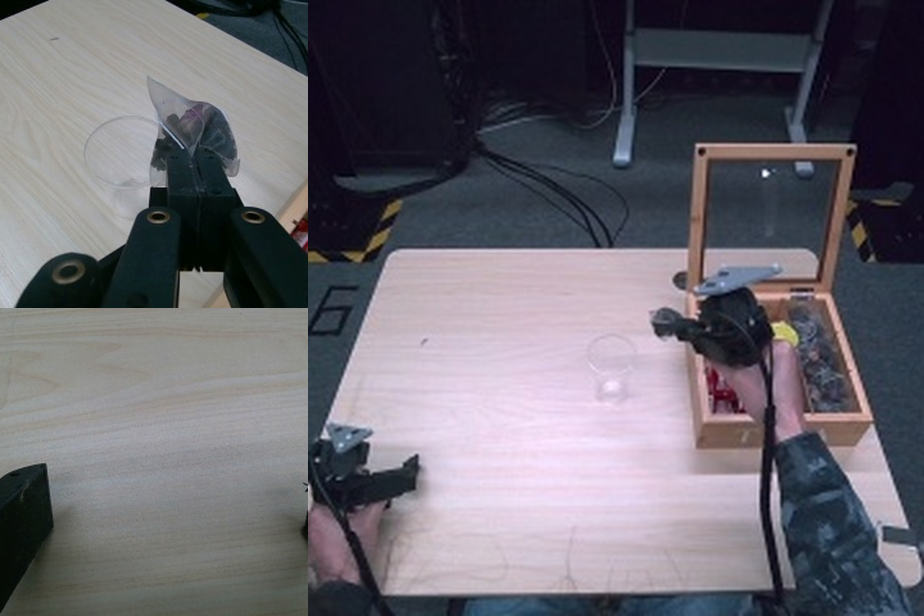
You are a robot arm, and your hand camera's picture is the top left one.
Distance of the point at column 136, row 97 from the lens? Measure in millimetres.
388 mm

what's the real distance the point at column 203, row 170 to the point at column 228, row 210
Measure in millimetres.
19 mm

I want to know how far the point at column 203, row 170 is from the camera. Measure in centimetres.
9.5 cm

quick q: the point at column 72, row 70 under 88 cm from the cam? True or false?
True

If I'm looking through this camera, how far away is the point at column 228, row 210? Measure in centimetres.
7.9 cm

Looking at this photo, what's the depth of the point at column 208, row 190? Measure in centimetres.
8.1 cm

